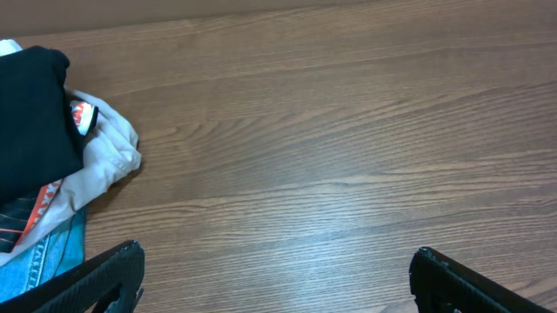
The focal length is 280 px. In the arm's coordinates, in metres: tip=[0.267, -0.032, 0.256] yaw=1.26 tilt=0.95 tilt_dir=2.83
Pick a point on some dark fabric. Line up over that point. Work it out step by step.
Dark fabric: pixel (41, 140)
Going straight down, the gripper lands at: (276, 293)
Offset right in the picture ≈ -0.224 m
Offset up in the picture ≈ 0.120 m
Picture right, in the arm's axes = (cos(yaw), sin(yaw)) = (cos(1.26), sin(1.26)) = (0.306, 0.952)
Picture up, in the arm's axes = (-sin(yaw), cos(yaw)) = (-0.952, 0.306)
Move = offset right * picture right + offset up * picture up = -0.224 * (0.306, 0.952) + 0.120 * (-0.952, 0.306) = (-0.183, -0.177) m
Goal = tip + move = (0.267, -0.032) + (-0.183, -0.177) = (0.084, -0.209) m
Distance to move = sqrt((-0.183)^2 + (-0.177)^2) = 0.255 m
Lined up already (within 0.02 m)? 0.255 >= 0.02, so no
